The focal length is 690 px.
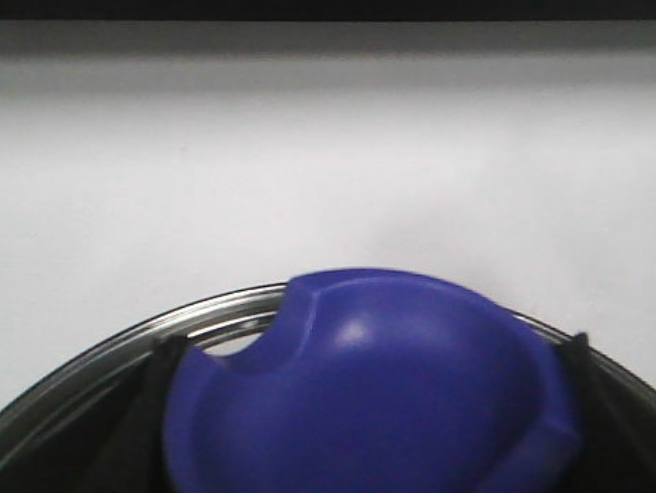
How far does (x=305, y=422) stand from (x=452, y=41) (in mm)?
298

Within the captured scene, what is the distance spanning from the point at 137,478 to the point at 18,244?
30.6 centimetres

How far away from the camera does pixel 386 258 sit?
0.412 m

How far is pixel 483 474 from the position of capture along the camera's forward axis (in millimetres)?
100

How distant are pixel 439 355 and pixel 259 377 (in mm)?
29

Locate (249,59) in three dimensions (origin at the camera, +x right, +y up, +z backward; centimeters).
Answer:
(-4.0, 9.5, -34.9)

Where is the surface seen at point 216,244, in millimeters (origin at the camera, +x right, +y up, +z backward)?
(-62, 1, -391)

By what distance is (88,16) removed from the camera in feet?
0.894

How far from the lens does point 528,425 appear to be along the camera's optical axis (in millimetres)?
98

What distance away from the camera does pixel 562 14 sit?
0.305 metres

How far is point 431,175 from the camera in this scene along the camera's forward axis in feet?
1.291

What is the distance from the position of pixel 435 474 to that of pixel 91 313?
328 mm

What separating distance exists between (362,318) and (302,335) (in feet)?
0.036

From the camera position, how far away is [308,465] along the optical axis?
10.2 cm

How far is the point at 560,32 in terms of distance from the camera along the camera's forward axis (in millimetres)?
368

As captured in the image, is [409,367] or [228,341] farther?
[228,341]

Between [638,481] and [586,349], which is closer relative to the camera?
[638,481]

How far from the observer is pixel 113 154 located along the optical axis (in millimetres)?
360

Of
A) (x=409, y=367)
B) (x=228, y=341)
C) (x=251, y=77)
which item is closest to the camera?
(x=409, y=367)

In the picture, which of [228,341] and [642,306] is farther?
[642,306]

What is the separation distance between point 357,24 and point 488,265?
17.1 centimetres

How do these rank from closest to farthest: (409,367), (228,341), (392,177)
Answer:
(409,367)
(228,341)
(392,177)

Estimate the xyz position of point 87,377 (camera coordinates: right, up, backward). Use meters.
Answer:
(-0.054, -0.029, -0.164)
